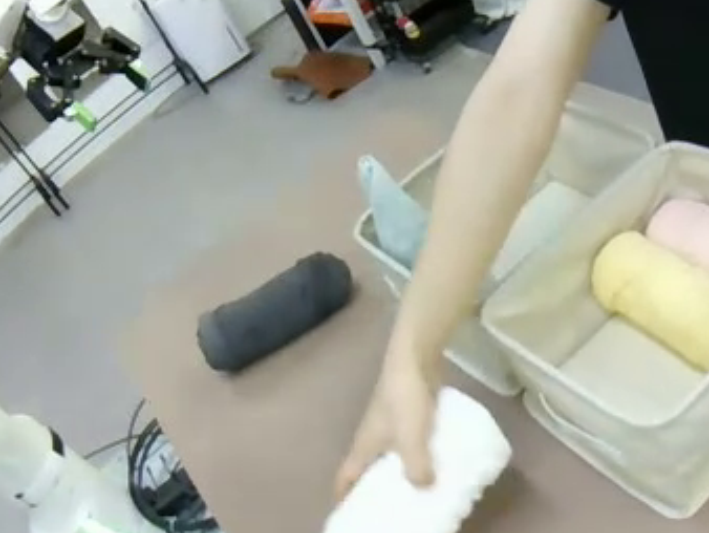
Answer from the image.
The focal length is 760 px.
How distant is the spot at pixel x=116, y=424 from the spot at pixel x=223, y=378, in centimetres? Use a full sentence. From the spot at pixel x=223, y=378 to the spot at pixel x=116, y=424 it is 174.6 cm.
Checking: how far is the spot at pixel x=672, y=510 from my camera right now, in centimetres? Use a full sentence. The camera is separated from the spot at pixel x=672, y=510 by 57.5 cm.
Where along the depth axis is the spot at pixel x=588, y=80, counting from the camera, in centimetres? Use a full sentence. Measured from the camera, the spot at pixel x=588, y=80 is 267.7 cm away.
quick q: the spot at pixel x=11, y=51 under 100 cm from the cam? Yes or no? yes
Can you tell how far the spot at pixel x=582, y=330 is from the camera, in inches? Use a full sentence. The distance from the camera to the spot at pixel x=582, y=330 is 29.0 in.
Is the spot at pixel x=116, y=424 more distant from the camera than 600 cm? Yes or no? no
